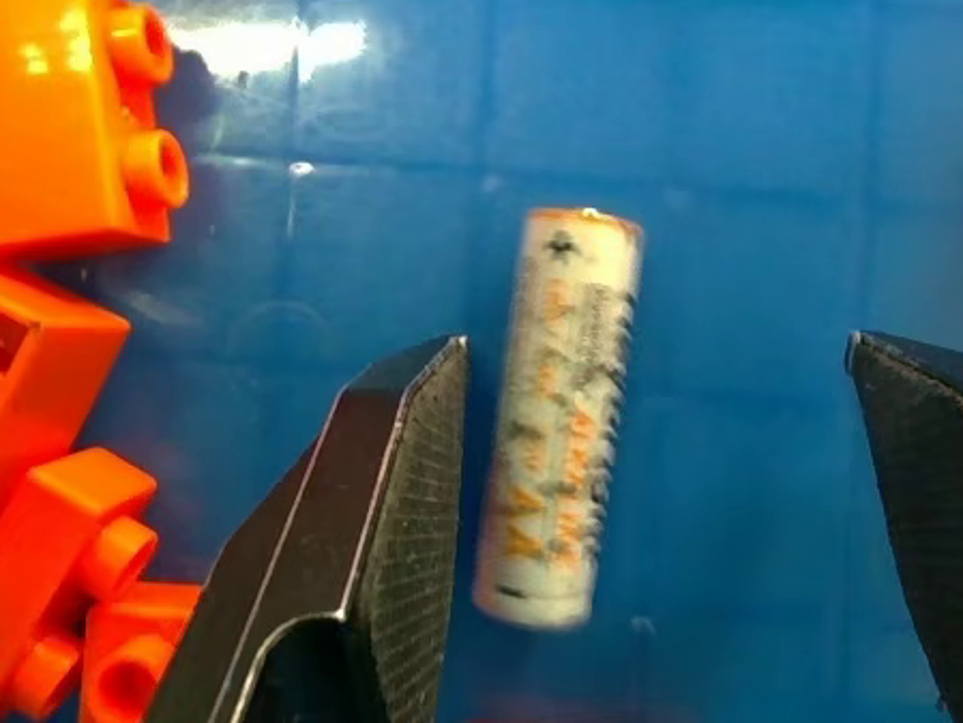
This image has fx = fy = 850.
Find the depth of the silver-grey battery. Report lengths in centimetres. A rough figure will do. Reply in plain English.
It's about 10 cm away.
Please estimate the real-world length of the silver-grey battery, taking its longest visible dimension. Report lengths in centimetres. A rough figure will do. Reply in plain English.
Probably 5 cm.
